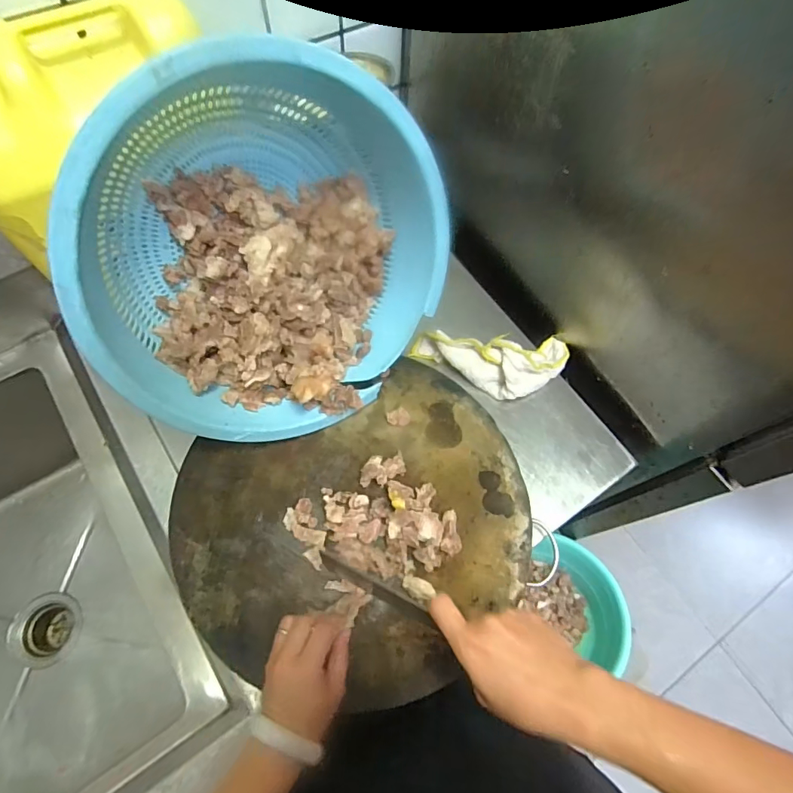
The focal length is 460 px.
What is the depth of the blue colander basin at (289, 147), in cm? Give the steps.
Edge pixels: (249, 35), (249, 442)
Actual size ≈ 45.0 cm
Apparent size = 442 - 35 = 407 px
Depth = focal length · actual size / apparent size = 460 · 45.0 / 407 = 50.9 cm
